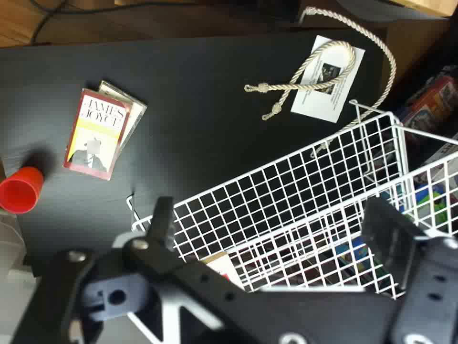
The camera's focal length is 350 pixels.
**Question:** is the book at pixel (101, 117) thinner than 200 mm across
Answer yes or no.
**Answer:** yes

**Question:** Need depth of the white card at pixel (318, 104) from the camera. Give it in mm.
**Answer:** Close to 841 mm.

